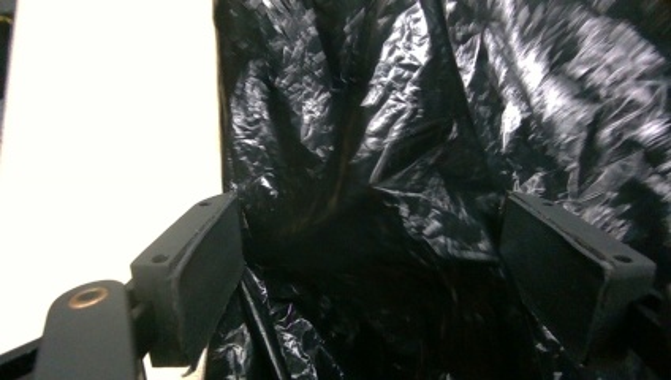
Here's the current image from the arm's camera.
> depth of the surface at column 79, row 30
About 16.1 centimetres.
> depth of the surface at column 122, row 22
About 16.2 centimetres.
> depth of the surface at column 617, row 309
About 6.4 centimetres.
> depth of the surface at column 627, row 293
About 6.3 centimetres.
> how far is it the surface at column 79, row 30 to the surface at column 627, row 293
About 22.1 centimetres.
